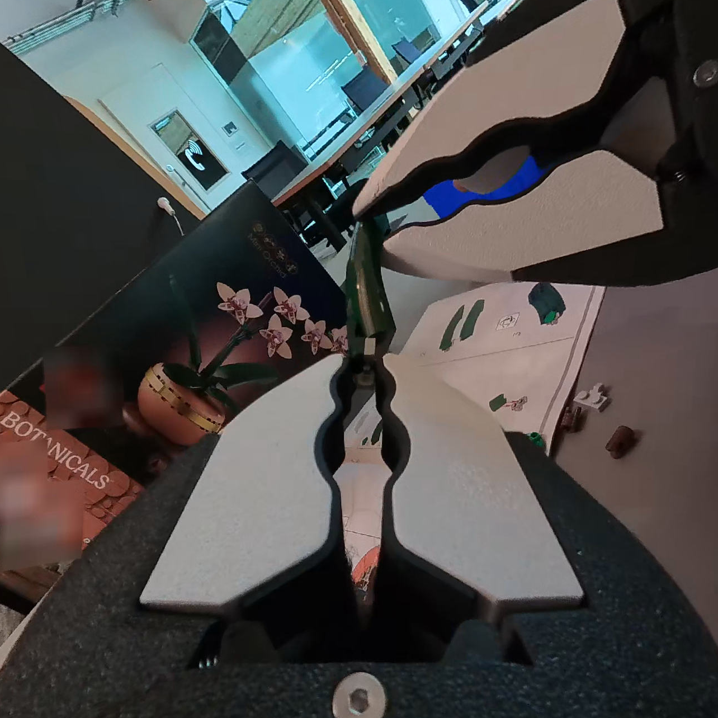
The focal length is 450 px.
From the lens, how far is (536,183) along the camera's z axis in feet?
0.445

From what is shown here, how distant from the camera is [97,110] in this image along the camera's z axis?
14.969ft

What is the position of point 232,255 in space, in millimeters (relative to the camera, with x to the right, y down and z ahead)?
(-97, -78, 357)

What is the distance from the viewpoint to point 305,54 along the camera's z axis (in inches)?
205.18

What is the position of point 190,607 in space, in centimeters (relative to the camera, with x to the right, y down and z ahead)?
(-2.4, 3.5, 6.1)

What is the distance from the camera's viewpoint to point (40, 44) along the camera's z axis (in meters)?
4.259

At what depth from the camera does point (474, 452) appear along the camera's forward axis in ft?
0.289

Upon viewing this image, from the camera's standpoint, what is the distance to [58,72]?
14.447ft

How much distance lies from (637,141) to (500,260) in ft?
0.173

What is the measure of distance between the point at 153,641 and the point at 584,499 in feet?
0.233

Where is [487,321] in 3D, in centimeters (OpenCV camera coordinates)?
(10.3, -2.7, 36.1)

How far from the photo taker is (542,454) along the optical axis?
88mm

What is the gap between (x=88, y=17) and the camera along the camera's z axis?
14.848 feet

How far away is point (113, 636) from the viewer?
58mm

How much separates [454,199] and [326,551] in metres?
0.352
